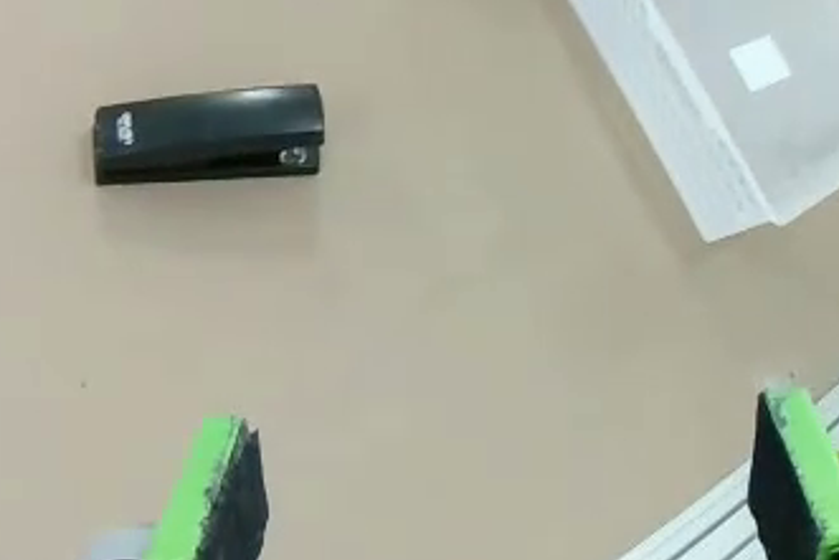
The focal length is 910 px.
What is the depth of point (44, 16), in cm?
46.2
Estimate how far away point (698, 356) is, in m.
0.548
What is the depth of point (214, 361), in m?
0.437
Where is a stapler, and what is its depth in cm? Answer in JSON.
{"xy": [209, 138], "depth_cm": 43.1}
